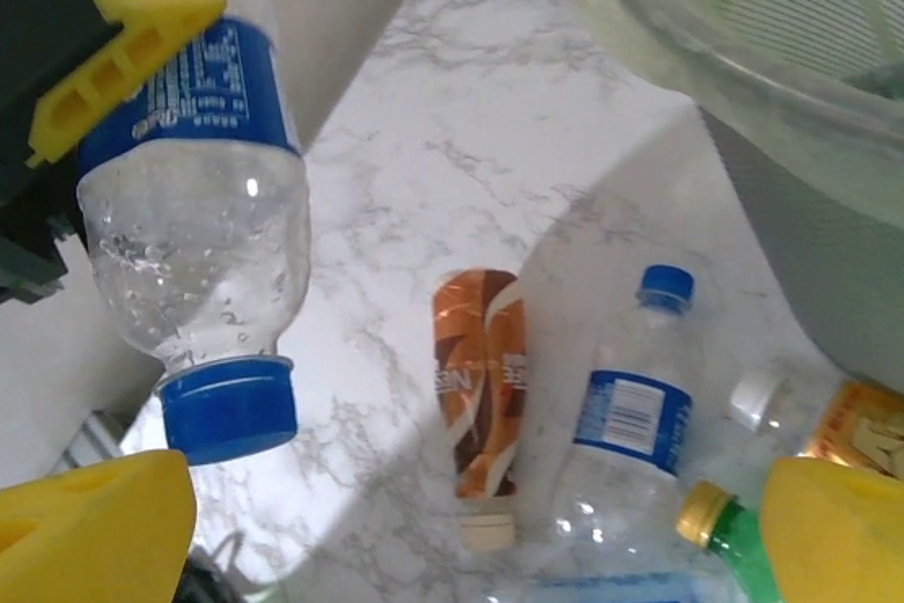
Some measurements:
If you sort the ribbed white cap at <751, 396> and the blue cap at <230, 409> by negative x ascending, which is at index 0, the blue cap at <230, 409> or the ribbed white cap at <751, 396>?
the ribbed white cap
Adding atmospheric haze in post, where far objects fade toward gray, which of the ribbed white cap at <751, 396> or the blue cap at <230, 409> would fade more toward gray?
the ribbed white cap
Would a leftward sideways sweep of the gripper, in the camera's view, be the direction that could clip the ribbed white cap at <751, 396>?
no
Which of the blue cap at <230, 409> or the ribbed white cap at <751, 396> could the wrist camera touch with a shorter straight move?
the blue cap
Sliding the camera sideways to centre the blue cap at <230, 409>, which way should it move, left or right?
left
